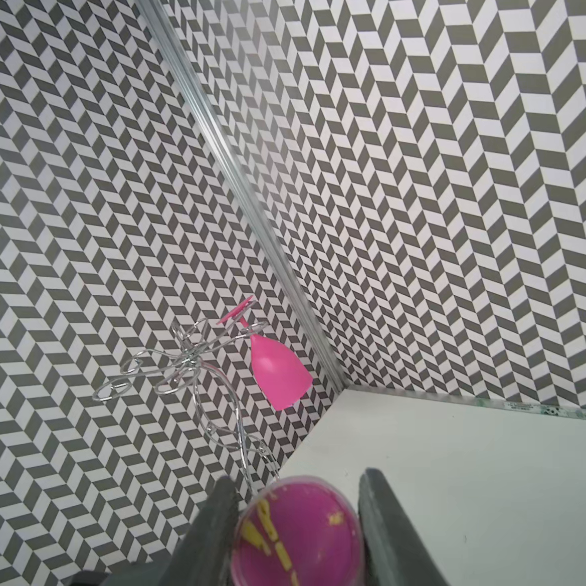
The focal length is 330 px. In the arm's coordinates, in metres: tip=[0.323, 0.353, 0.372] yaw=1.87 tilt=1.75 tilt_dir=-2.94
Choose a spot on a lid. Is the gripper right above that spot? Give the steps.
Lid: pixel (293, 546)
Spot straight below the gripper: below the image
Gap right in the image: about -0.002 m
Gap up in the image: about -0.015 m (measured parallel to the ground, though from here the point appears above the landing spot)
Image right, in the arm's axes = (cos(yaw), sin(yaw)) = (cos(1.87), sin(1.87)) = (-0.295, 0.956)
Image up, in the arm's axes = (-sin(yaw), cos(yaw)) = (-0.956, -0.295)
Move = gap right * image right + gap up * image up = -0.002 * (-0.295, 0.956) + (-0.015) * (-0.956, -0.295) = (0.015, 0.003) m
New position = tip + move = (0.323, 0.353) + (0.015, 0.003) = (0.338, 0.356) m
Distance to move = sqrt(0.015^2 + 0.003^2) = 0.015 m
Lined up (within 0.02 m)? 0.015 < 0.02, so yes
